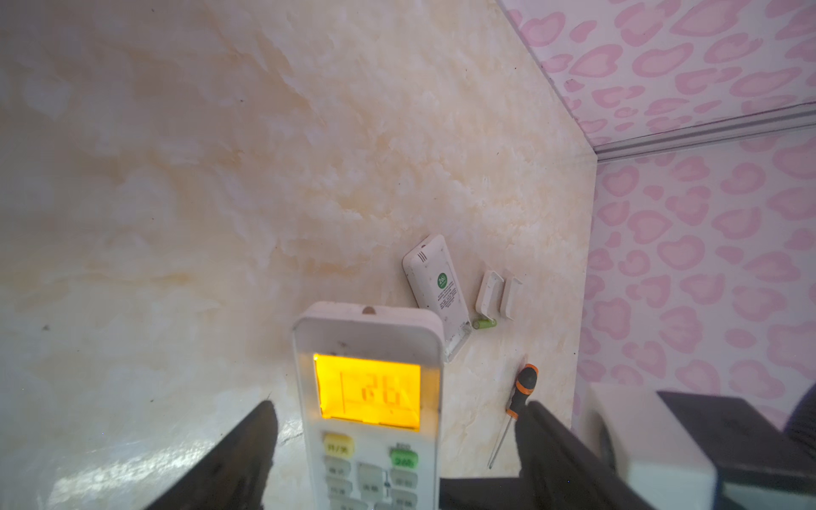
To bring the tool in line with the orange-and-black screwdriver, nudge it right.
Horizontally, the green battery is offset from the gripper to the right.
The white remote control lies roughly 13mm from the fingertips.
The axial distance from the jaws to the green battery is 227mm.
Measured along the approach axis, the fingertips are short of the orange-and-black screwdriver by 238mm.
